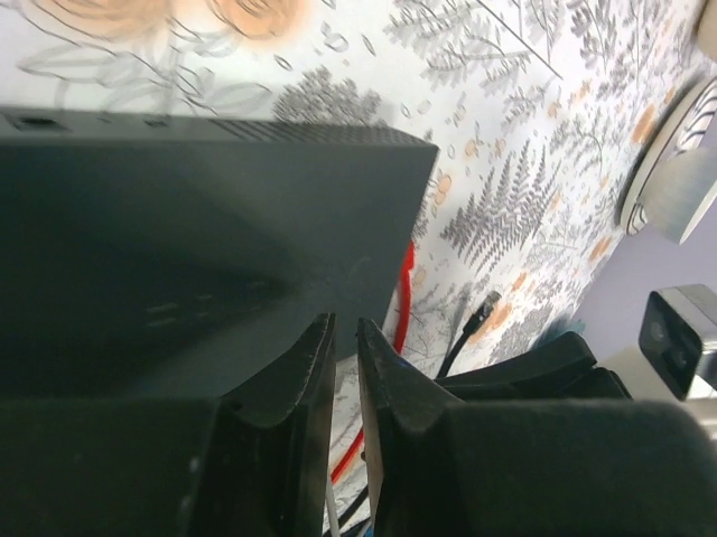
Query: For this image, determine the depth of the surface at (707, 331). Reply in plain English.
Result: Maybe 184 millimeters.
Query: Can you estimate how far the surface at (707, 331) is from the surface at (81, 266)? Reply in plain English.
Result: It's about 230 millimeters.
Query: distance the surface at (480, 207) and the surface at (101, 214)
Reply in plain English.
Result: Close to 229 millimeters.
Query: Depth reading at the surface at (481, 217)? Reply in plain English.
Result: About 285 millimeters.
